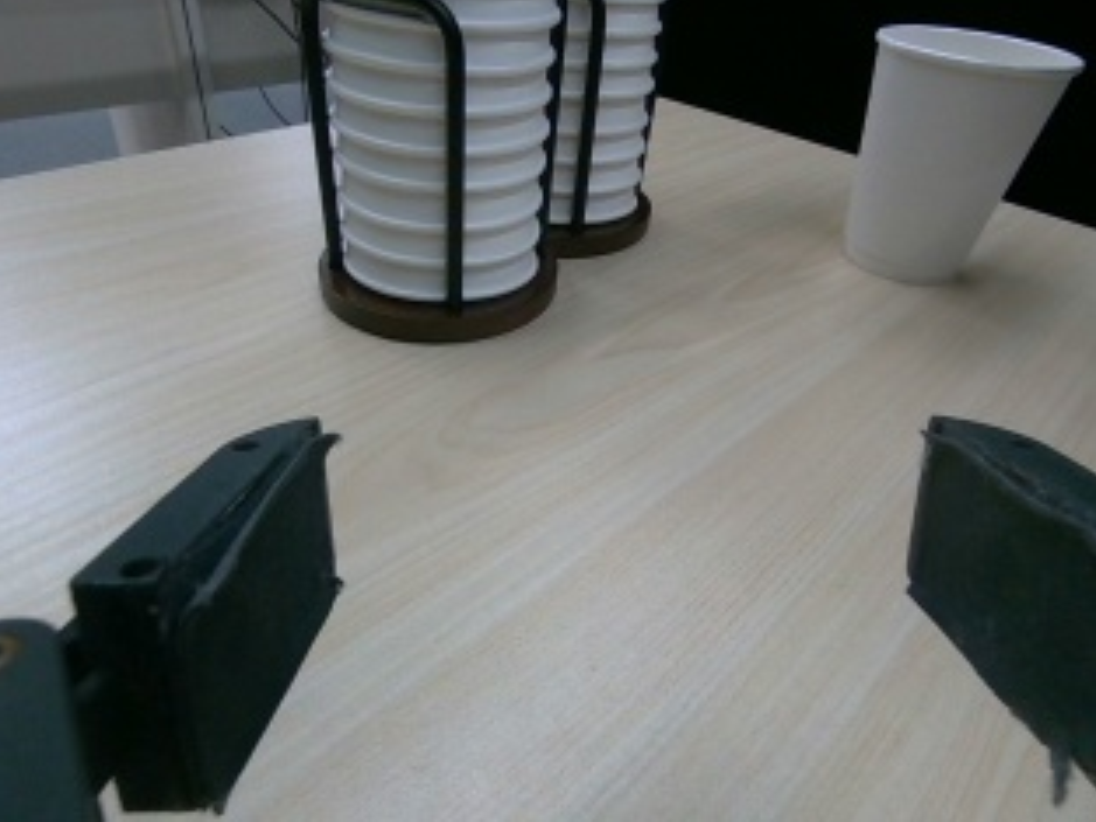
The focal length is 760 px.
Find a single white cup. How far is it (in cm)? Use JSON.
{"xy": [950, 148], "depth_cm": 34.3}
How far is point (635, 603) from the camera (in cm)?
21.1
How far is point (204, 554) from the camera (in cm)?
7.1
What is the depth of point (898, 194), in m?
0.37
